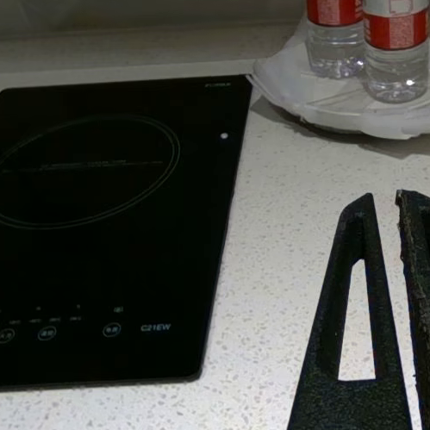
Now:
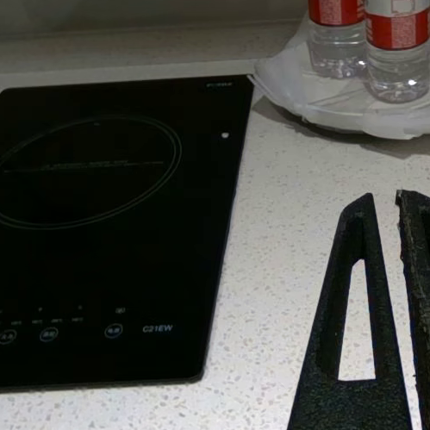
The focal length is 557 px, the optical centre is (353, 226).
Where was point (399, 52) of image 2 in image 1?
[397, 52]
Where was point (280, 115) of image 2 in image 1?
[278, 115]
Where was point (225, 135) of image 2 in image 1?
[224, 136]
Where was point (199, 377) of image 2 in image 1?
[197, 375]
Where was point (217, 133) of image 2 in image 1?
[216, 134]
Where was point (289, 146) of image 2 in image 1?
[288, 146]
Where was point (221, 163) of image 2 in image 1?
[219, 162]
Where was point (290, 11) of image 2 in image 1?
[289, 11]
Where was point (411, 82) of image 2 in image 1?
[409, 82]
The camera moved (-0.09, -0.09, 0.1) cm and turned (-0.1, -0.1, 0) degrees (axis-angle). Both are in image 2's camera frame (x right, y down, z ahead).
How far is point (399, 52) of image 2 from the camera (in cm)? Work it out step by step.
Same point in image 1: (397, 52)
Lens distortion: small
Without the rotation = (397, 52) rotated by (0.1, 0.1, 0) degrees = (398, 51)
Parallax in x = 398 - 399 = -1 px, too small to triangulate
Depth by eye: about 51.5 cm
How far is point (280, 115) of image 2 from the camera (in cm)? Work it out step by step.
Same point in image 1: (278, 115)
Lens distortion: small
Without the rotation = (278, 115) rotated by (0.1, 0.1, 0) degrees = (279, 114)
Parallax in x = 279 - 280 = -1 px, too small to triangulate
Depth by eye: about 59.2 cm
